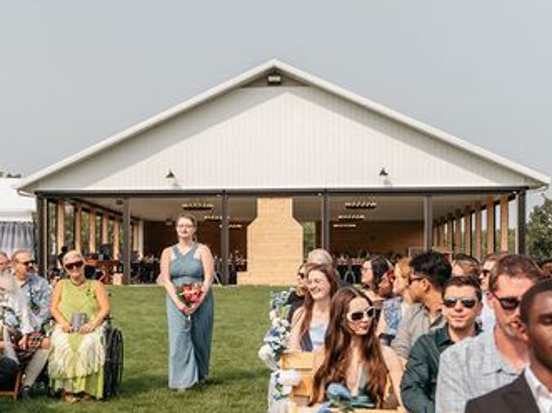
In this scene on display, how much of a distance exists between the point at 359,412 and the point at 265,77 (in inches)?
1051

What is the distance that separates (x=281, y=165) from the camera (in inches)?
1238

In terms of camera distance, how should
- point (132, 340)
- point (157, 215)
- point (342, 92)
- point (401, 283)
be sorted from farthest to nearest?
point (157, 215) → point (342, 92) → point (132, 340) → point (401, 283)

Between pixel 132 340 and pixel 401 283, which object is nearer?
pixel 401 283

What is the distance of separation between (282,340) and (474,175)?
24.1 meters

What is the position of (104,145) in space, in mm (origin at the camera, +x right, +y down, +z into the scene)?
(-5660, -2016, 30755)

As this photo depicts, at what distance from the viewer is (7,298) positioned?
10862 millimetres

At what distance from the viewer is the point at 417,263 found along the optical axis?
7.38 meters

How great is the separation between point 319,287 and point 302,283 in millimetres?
814

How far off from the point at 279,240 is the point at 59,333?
25672 millimetres

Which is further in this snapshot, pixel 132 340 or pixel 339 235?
pixel 339 235

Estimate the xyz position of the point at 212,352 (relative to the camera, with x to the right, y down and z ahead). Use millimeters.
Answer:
(-1023, 2365, 15079)

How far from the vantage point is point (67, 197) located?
3186cm

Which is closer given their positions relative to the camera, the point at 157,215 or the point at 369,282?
the point at 369,282

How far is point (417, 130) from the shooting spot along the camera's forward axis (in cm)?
3116

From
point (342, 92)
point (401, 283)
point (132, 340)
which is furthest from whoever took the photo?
point (342, 92)

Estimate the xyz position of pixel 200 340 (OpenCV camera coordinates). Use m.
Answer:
(-0.94, 1.69, 11.70)

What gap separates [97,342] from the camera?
35.0ft

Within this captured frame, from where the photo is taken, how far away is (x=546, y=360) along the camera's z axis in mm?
3454

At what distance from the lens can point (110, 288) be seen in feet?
93.8

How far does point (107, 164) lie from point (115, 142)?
0.87 meters

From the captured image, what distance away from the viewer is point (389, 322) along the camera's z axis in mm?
9642

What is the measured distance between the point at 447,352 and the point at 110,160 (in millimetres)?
27295
